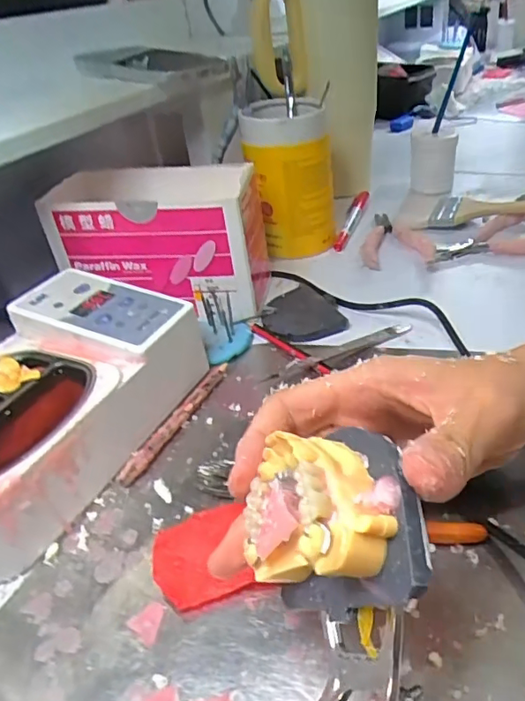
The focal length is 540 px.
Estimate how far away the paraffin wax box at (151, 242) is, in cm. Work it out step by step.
Endpoints: (47, 241), (266, 241)
Actual size ≈ 18.7 cm
Size in pixels = 266 − 47 = 219 px
Distance = focal length × actual size / size in pixels = 540 × 18.7 / 219 = 46.1 cm
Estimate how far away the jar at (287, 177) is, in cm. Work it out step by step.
Endpoints: (280, 98), (299, 259)
Actual size ≈ 16.0 cm
Size in pixels = √((299 − 280)² + (259 − 98)²) = 162 px
Distance = focal length × actual size / size in pixels = 540 × 16.0 / 162 = 53.3 cm
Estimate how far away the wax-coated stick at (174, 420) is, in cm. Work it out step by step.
Endpoints: (225, 364), (120, 484)
Actual size ≈ 10.4 cm
Size in pixels = √((225 − 120)² + (484 − 364)²) = 159 px
Distance = focal length × actual size / size in pixels = 540 × 10.4 / 159 = 35.3 cm
